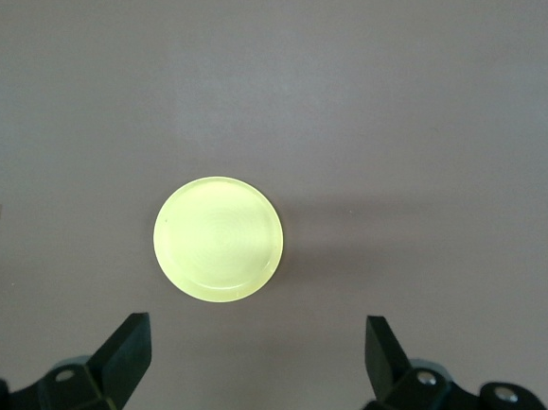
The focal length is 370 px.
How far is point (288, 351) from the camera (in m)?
0.564
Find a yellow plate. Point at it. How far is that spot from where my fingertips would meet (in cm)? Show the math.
Where the fingertips would meet: pixel (261, 323), depth ≈ 16.4 cm
Yellow plate: pixel (219, 231), depth ≈ 53.8 cm
Ahead = object depth - fingertip depth = 53.8 - 16.4 = 37.4 cm
Right of the fingertips ≈ -8.6 cm
Down from the fingertips ≈ 0.1 cm
Total distance = √(ahead² + right² + down²) = √(37.4² + (-8.6)² + 0.1²) = 38.4 cm
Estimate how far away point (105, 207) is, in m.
0.534
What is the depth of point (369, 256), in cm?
54.6
